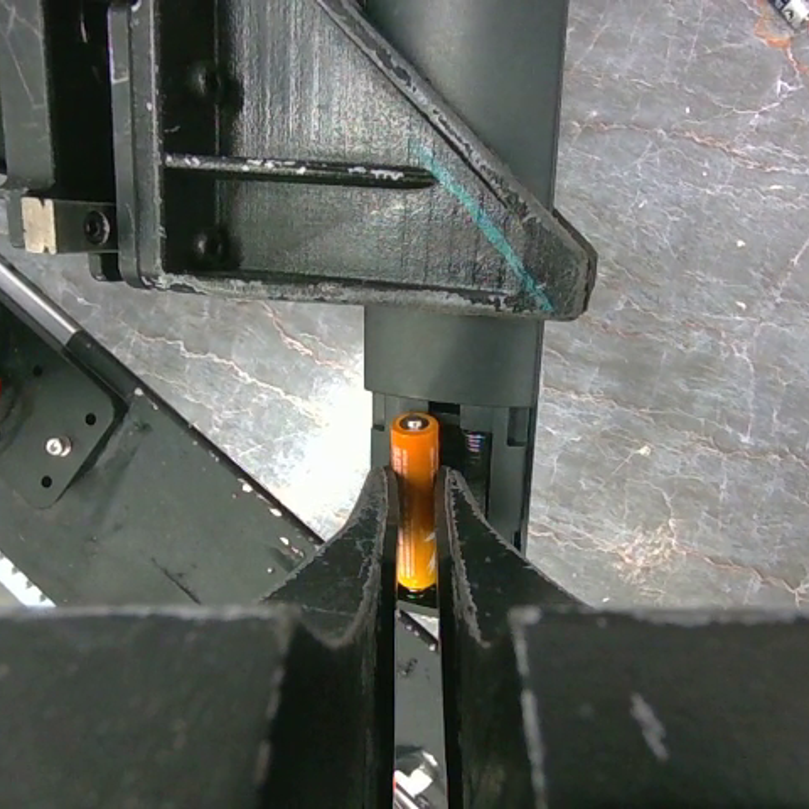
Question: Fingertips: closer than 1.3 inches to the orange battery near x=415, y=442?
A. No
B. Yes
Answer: B

